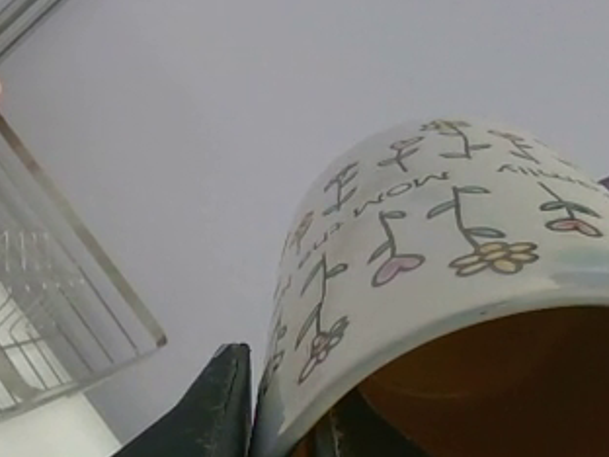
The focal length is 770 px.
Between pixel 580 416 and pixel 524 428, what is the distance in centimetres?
1.3

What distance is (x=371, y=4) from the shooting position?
2.735 feet

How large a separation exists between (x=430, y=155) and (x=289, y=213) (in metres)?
0.689

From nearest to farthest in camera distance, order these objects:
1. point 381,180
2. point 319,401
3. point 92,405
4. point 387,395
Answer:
point 319,401, point 381,180, point 387,395, point 92,405

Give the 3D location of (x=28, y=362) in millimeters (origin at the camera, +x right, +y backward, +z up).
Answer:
(-278, -749, -135)

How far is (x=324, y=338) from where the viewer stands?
0.350 ft

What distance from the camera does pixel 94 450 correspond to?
2.440 ft

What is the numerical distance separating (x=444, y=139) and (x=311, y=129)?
0.686m

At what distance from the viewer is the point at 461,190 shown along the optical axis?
13.0cm

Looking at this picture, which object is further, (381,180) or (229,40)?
(229,40)

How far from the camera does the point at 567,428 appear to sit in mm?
163

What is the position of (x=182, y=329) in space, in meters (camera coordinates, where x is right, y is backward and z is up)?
(-0.137, -0.849, -0.113)

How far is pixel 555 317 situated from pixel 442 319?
0.087m

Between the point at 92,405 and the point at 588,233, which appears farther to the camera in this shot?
the point at 92,405

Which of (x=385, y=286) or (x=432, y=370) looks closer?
(x=385, y=286)

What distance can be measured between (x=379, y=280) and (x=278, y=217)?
0.729 m

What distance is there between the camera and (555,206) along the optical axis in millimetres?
121

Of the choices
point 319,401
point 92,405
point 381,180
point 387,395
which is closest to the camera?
point 319,401

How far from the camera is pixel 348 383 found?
0.098 meters

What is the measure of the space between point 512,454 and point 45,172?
2.597 ft

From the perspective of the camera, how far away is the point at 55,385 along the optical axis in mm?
768

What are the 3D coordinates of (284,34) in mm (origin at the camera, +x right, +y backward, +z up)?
(-23, -844, 211)

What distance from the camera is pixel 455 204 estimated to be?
12.5 cm
